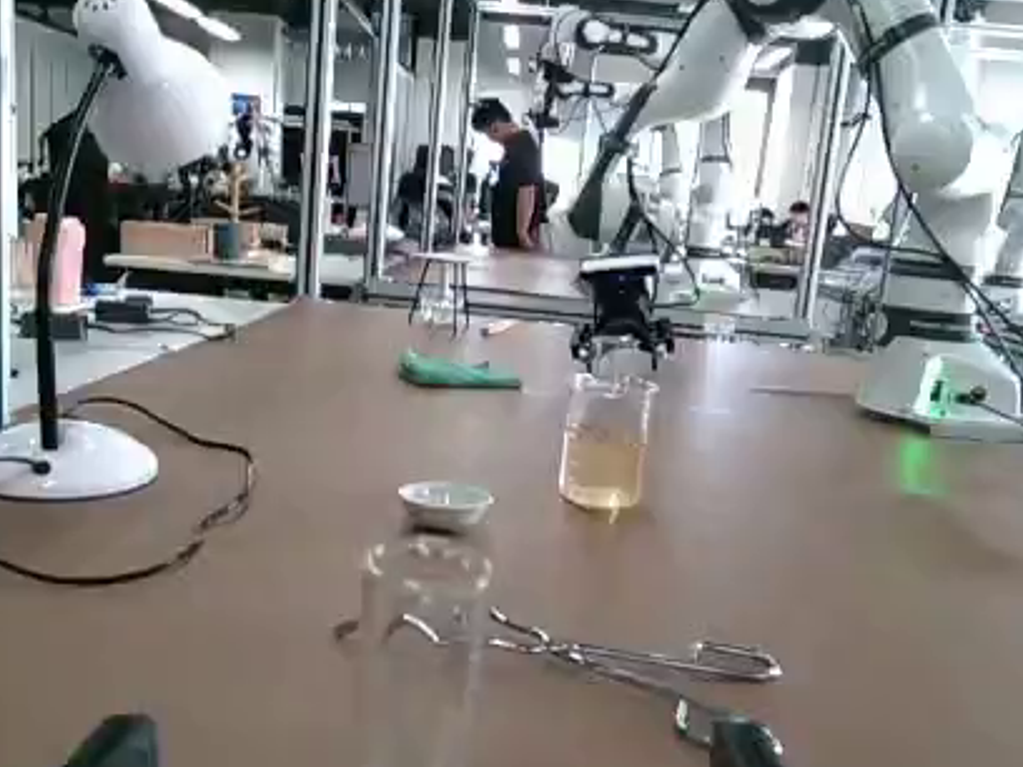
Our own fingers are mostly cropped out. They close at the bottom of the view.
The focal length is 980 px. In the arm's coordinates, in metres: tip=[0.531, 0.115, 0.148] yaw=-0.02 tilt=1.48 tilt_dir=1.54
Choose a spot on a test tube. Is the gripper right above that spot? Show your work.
Test tube: at (424, 590)
Where the gripper would land: (441, 732)
Gap right in the picture ≈ -0.004 m
Gap up in the picture ≈ -0.004 m
Picture right, in the arm's axes = (cos(yaw), sin(yaw)) = (cos(-0.02), sin(-0.02)) = (1.000, -0.020)
Picture up, in the arm's axes = (-sin(yaw), cos(yaw)) = (0.020, 1.000)
Move = gap right * picture right + gap up * picture up = -0.004 * (1.000, -0.020) + (-0.004) * (0.020, 1.000) = (-0.004, -0.004) m
Goal = tip + move = (0.531, 0.115) + (-0.004, -0.004) = (0.527, 0.111) m
Length of the move = sqrt((-0.004)^2 + (-0.004)^2) = 0.006 m
Lined up (within 0.02 m)? 0.006 < 0.02, so yes
